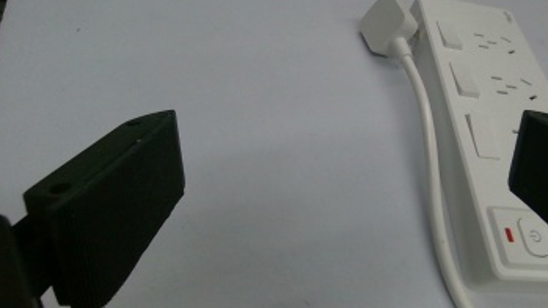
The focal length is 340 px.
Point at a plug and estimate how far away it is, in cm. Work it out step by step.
Position in the image: (388, 25)
Edge pixels: (371, 49), (409, 12)
Apparent span = √((409 - 371)² + (49 - 12)²) = 53 px
Actual span ≈ 3.7 cm
Depth = focal length × actual span / apparent span = 340 × 3.7 / 53 = 23.7 cm
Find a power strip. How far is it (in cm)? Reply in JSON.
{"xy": [484, 79], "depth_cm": 23.0}
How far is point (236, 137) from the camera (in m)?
0.194
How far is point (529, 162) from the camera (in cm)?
8.8
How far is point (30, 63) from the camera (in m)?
0.193
